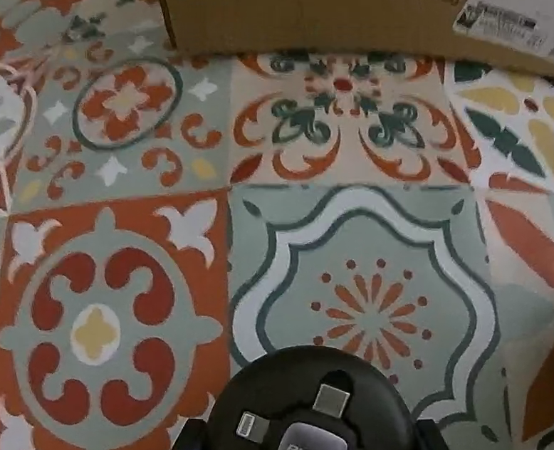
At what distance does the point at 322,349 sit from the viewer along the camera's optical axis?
0.346 feet

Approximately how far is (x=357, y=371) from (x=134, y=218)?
3.86 inches

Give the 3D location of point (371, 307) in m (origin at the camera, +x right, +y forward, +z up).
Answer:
(0.031, 0.140, -0.027)

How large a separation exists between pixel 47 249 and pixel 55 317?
0.090ft

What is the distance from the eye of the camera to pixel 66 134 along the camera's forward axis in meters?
0.174

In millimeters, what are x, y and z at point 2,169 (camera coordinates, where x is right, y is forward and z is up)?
(-122, 169, 31)

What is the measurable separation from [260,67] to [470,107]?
0.305ft

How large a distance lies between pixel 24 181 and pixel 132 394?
0.339 ft

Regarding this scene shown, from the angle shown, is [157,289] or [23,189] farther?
[23,189]

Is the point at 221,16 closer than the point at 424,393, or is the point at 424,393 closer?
the point at 424,393

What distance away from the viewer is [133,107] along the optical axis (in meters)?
0.179

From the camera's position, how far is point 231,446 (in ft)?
0.310

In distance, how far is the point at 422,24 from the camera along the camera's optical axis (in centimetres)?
16.6

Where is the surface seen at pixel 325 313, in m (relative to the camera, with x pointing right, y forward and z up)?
(0.016, 0.139, -0.029)

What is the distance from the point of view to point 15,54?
204 millimetres

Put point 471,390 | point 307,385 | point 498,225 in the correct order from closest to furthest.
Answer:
1. point 307,385
2. point 471,390
3. point 498,225

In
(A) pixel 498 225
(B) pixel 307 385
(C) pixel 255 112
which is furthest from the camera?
(C) pixel 255 112

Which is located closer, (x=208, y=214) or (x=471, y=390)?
(x=471, y=390)

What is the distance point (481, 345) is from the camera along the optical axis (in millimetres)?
134

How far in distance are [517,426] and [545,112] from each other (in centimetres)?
14.8

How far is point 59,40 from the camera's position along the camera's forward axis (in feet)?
0.671

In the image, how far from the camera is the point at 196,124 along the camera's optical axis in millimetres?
173

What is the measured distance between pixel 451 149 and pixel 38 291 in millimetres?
169
